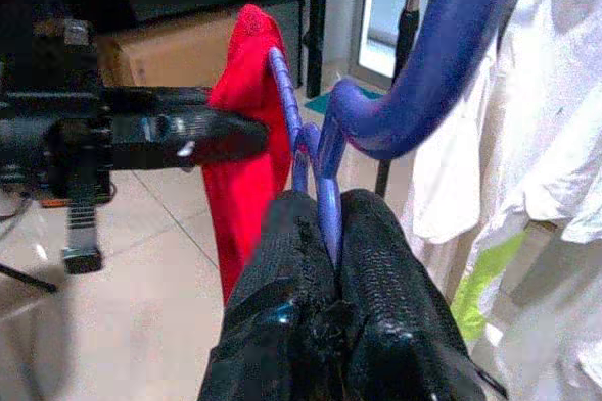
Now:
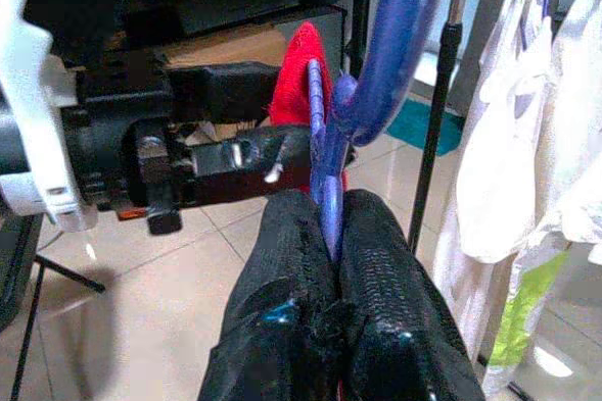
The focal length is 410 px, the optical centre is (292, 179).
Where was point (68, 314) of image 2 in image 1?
[17, 318]
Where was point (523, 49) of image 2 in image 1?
hidden
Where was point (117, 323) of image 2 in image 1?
[71, 324]
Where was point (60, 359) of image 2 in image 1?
[8, 366]
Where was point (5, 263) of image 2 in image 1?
out of view
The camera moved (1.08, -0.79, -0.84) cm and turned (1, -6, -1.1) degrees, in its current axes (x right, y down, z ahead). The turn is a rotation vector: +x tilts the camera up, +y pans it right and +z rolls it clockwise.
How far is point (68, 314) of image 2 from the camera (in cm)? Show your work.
Same point in image 1: (17, 318)
Lens distortion: small
Corrected for the turn = (17, 318) rotated by (-1, 6, 1.1) degrees = (72, 313)
Parallax in x = 72 - 68 = 4 px, too small to triangulate
Depth ~ 108.1 cm
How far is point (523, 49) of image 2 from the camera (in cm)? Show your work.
Same point in image 1: hidden, so can't triangulate
Depth ~ 46.5 cm
